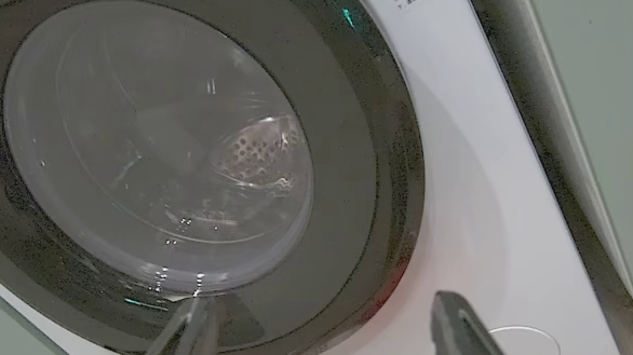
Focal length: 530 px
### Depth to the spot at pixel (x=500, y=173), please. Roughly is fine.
48 cm or so.

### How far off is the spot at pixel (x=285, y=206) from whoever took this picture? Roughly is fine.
54 cm from the camera.

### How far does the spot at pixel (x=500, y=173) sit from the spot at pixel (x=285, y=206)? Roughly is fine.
About 21 cm, straight-line.

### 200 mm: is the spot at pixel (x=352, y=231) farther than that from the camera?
Yes.

